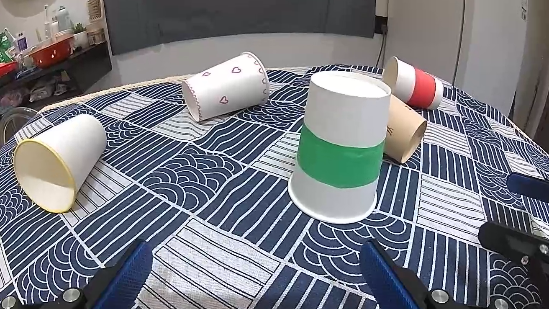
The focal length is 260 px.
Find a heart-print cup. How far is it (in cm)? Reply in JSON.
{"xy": [226, 91], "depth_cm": 28.2}
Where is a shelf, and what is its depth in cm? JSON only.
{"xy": [85, 62], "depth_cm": 72.0}
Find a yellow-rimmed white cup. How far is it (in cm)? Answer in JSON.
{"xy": [57, 162], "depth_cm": 16.7}
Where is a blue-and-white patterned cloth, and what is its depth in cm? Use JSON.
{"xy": [214, 189], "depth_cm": 20.5}
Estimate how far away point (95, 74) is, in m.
0.793
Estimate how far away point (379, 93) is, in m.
0.133
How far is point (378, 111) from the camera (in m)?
0.133
